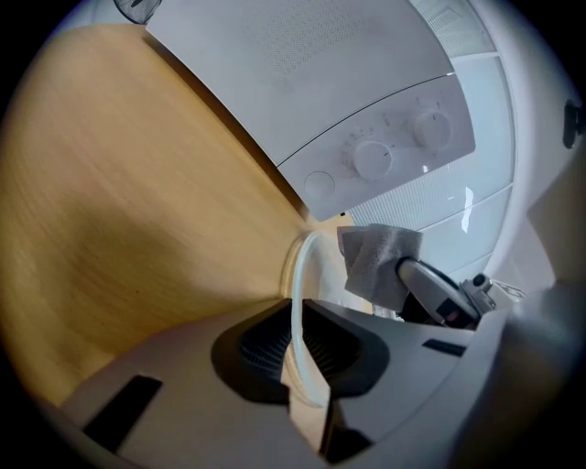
Q1. Checking: how far is the grey cloth at (x=377, y=260) from my camera right now? Use centimeters. Answer in JSON.
A1. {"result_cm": 13.9}

Q2. The point at (x=369, y=114) is how far from the camera? Use centimeters. Answer in JSON.
A2. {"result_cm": 9.8}

Q3. Give me the depth of the point at (x=321, y=149). Use centimeters. Answer in JSON.
A3. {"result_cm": 13.3}

Q4. Work out how far the point at (x=400, y=218) is from the camera's viewpoint. Use centimeters. Answer in JSON.
A4. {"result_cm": 90.8}

Q5. Find the distance between the grey cloth at (x=377, y=260) and the point at (x=263, y=122). Use centimeters. Answer in JSON.
A5. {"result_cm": 19.6}

Q6. Distance from the point at (x=369, y=114) to the point at (x=321, y=149)? Use centimeters. Answer in JSON.
A6. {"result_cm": 6.1}

Q7. The point at (x=359, y=236) is how far from the camera? Use centimeters. Answer in JSON.
A7. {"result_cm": 15.7}

